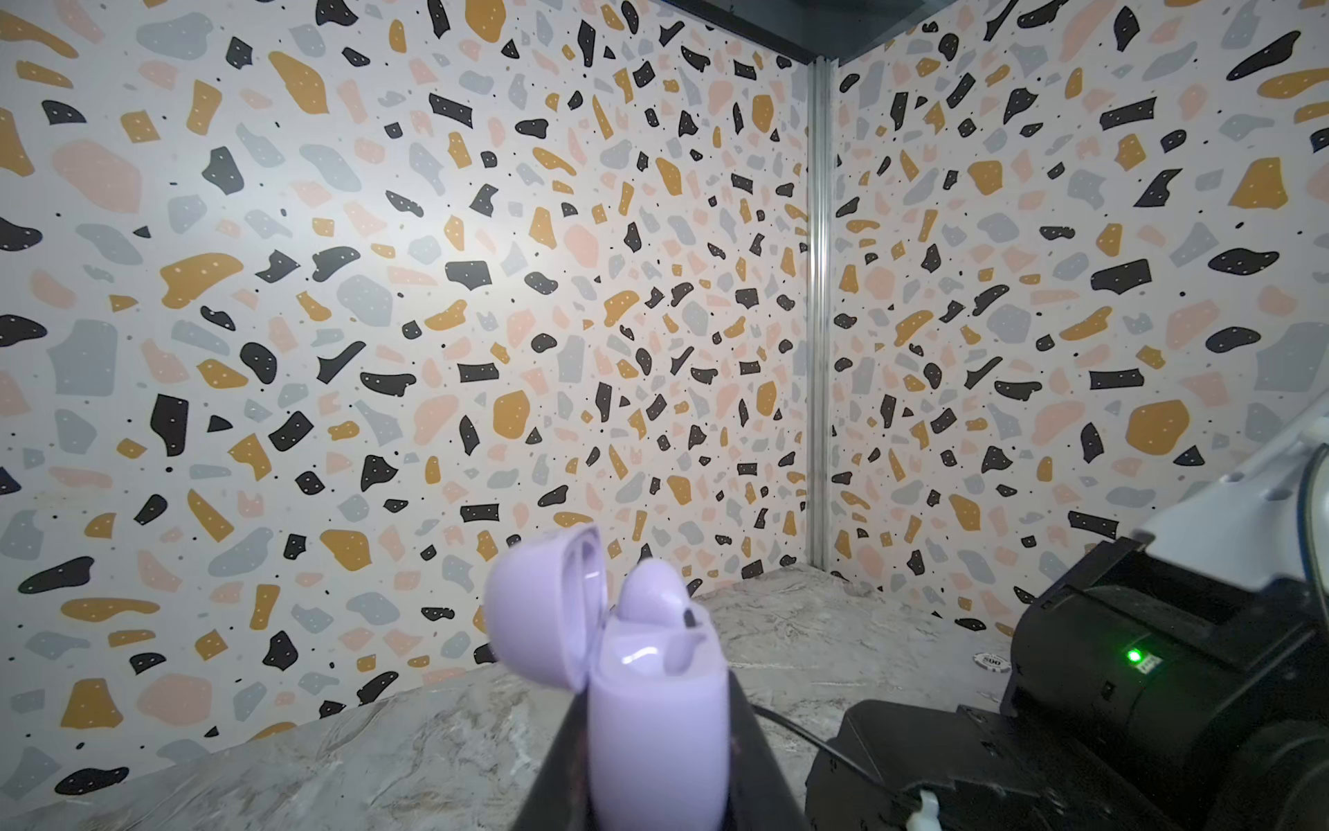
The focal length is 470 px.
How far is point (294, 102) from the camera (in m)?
0.509
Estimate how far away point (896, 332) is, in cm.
84.9
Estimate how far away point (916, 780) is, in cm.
14.5
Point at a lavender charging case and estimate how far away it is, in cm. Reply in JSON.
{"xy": [565, 642], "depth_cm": 7.4}
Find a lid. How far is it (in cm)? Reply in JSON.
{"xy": [547, 590], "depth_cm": 7.6}
